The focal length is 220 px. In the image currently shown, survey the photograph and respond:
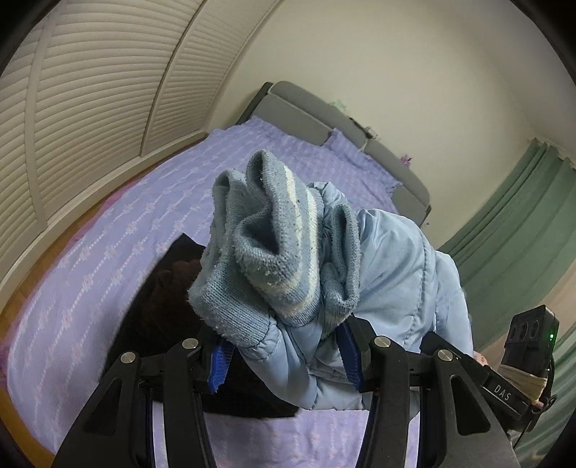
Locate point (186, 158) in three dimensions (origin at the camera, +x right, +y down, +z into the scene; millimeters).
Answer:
(-365, -320, 725)

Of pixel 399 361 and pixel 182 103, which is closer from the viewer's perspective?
pixel 399 361

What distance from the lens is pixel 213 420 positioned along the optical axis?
28.1cm

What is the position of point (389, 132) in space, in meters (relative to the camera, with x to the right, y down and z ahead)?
(0.970, -1.038, 1.698)

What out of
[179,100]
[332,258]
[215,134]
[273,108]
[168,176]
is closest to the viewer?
[332,258]

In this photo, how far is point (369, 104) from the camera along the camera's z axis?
1585 mm

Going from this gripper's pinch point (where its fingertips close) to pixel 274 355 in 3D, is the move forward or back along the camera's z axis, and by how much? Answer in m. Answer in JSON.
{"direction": "back", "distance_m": 0.043}

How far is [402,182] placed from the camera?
1.705 m

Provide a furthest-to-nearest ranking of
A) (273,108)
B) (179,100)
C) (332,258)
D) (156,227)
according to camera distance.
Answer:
(273,108), (179,100), (156,227), (332,258)

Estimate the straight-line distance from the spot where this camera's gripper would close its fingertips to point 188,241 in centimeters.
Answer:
33.7

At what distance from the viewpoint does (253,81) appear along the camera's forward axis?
1.596 metres

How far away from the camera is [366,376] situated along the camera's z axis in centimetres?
6.8

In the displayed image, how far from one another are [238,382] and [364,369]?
0.235 metres

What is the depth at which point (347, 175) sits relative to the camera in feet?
4.449

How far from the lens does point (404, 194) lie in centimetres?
171.6

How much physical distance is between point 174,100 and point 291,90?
0.903 m

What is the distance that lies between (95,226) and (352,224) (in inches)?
21.55

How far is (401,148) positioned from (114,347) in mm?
2312

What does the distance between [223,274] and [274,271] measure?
0.065ft

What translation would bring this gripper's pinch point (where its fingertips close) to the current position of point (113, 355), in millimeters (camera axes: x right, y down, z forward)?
(-255, 130, 94)

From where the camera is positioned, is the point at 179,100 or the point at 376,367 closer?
the point at 376,367

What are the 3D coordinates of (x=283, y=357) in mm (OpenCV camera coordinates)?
(-1, 51, 92)

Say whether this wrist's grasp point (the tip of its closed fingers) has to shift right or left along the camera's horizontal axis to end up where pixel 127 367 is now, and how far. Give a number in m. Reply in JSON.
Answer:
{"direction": "left", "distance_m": 0.057}

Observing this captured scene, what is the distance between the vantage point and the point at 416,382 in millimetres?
62

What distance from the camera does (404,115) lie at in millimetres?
1567

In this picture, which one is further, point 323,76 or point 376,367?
point 323,76

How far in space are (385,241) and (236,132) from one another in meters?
1.220
